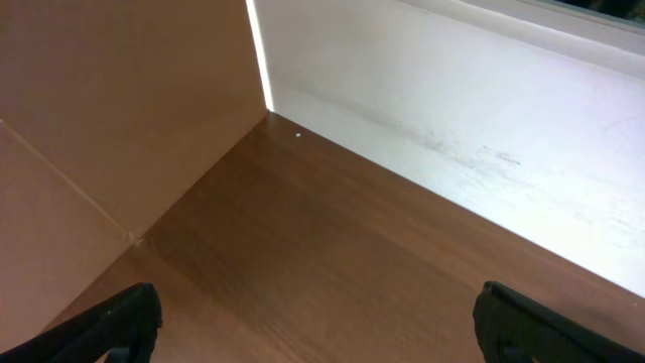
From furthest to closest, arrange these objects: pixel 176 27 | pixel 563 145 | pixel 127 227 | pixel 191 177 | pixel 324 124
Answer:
pixel 324 124 > pixel 191 177 > pixel 127 227 > pixel 176 27 > pixel 563 145

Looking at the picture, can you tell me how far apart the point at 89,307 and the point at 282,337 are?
344mm

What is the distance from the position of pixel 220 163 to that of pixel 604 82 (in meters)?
0.67

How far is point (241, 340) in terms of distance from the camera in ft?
1.77

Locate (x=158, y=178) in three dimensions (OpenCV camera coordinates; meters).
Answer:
(-0.316, -0.007, 0.622)

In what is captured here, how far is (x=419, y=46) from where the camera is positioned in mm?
485

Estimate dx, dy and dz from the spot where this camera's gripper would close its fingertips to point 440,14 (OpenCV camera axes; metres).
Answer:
(0.157, -0.257, 0.337)

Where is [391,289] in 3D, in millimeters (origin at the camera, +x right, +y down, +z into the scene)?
(121, 193, 586)

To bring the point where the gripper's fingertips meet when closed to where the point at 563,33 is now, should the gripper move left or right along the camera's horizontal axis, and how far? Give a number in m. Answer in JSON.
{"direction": "right", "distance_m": 0.275}

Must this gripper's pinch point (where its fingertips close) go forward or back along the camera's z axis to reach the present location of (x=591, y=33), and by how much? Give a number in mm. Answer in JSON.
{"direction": "forward", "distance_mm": 265}

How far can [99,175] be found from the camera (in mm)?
518

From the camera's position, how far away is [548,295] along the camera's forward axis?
58.4 cm

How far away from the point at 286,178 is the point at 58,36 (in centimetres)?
43.7

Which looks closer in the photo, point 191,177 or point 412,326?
point 412,326

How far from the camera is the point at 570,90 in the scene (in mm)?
410

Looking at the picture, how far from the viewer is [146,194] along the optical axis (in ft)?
2.02

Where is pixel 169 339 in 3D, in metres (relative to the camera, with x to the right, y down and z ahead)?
(-0.256, 0.260, 0.537)

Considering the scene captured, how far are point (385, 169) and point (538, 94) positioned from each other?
346mm

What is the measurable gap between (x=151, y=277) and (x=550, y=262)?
748mm

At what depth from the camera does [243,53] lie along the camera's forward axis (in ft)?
2.19

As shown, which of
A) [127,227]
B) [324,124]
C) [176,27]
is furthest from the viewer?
[324,124]

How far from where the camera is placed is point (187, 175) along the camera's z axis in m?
0.69

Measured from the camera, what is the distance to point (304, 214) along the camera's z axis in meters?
0.67

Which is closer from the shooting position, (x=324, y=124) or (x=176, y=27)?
(x=176, y=27)

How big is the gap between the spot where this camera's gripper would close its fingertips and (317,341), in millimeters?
499

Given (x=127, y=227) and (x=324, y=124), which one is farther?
(x=324, y=124)

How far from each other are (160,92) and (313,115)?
1.053 ft
